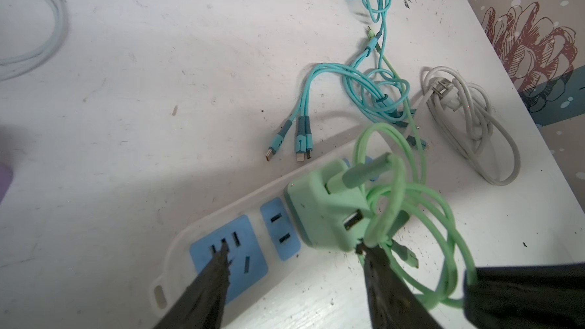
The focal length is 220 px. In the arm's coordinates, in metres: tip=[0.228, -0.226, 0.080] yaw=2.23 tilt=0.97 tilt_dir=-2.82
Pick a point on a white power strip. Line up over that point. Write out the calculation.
White power strip: at (170, 283)
Spot straight below the gripper: (262, 255)
Error right in the image ≈ -0.045 m
Error up in the image ≈ -0.014 m
Image right, in the arm's axes = (cos(yaw), sin(yaw)) = (cos(2.23), sin(2.23)) = (-0.612, 0.790)
Image up, in the arm's axes = (-sin(yaw), cos(yaw)) = (-0.790, -0.612)
Move = error right * image right + error up * image up = -0.045 * (-0.612, 0.790) + (-0.014) * (-0.790, -0.612) = (0.039, -0.027) m
New position = tip + move = (0.228, -0.226) + (0.039, -0.027) = (0.267, -0.253) m
Distance to move = sqrt(0.039^2 + (-0.027)^2) = 0.047 m
Lined up already (within 0.02 m)? 0.047 >= 0.02, so no
